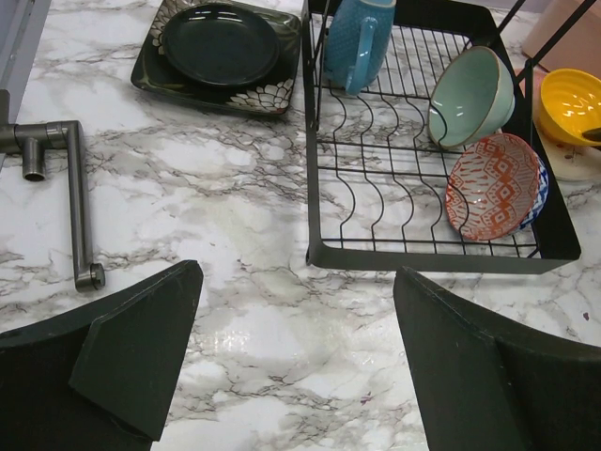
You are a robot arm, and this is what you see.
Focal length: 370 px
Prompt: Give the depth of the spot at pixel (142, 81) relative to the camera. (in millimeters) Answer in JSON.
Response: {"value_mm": 436}

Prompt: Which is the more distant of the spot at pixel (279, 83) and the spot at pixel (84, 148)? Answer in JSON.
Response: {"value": "spot at pixel (279, 83)"}

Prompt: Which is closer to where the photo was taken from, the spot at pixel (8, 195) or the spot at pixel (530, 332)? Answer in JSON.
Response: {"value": "spot at pixel (530, 332)"}

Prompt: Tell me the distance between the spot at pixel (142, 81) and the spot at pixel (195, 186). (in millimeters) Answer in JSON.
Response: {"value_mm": 149}

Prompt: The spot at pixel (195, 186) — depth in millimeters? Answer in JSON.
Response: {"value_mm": 414}

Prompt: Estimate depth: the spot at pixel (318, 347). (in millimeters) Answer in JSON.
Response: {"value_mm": 364}

